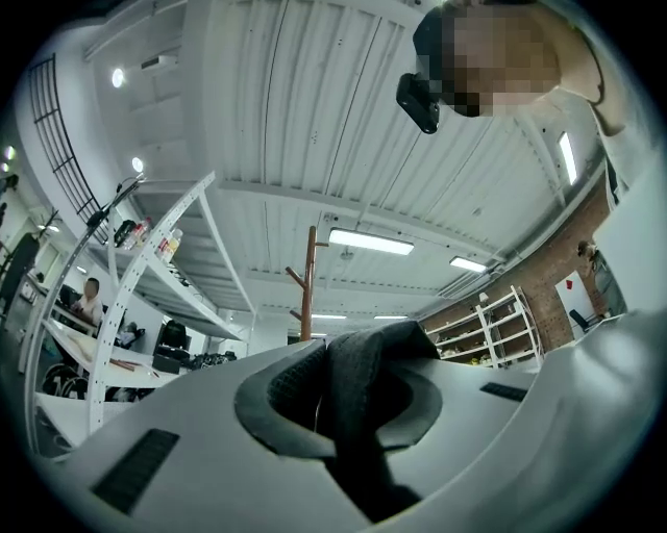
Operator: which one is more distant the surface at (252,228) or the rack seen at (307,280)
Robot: surface at (252,228)
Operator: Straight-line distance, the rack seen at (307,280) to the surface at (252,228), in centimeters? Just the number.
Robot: 208.1
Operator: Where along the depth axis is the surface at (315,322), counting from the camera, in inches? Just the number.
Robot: 199.2
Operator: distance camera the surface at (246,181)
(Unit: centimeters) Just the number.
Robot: 155.5
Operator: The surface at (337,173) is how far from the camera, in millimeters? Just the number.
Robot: 1582
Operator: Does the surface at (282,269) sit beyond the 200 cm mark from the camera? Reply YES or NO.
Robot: YES.
